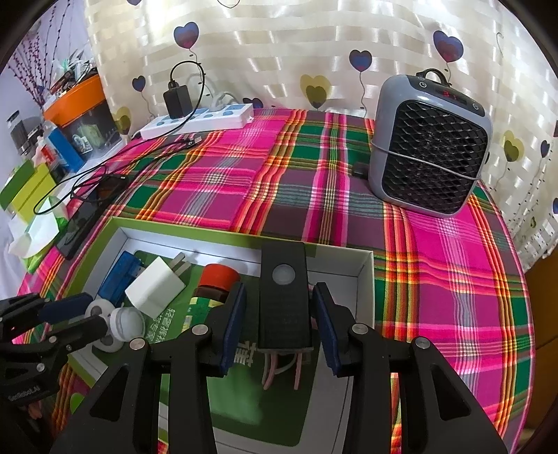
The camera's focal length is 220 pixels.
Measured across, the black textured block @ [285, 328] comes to 2.6 centimetres.
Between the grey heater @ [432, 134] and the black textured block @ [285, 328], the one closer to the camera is the black textured block.
